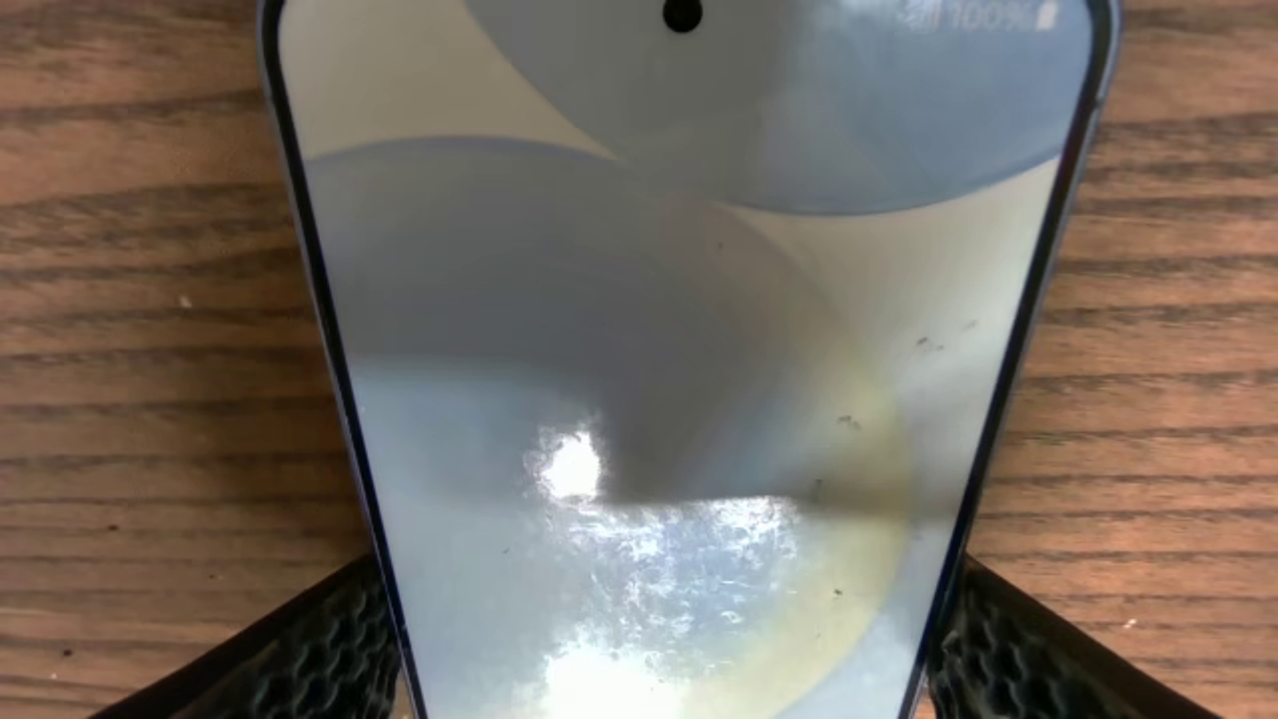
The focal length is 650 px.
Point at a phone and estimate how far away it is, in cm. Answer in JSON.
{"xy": [681, 216], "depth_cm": 6.6}
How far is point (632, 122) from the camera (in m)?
0.06
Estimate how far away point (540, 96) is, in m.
0.06
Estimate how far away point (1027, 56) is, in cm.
5.9
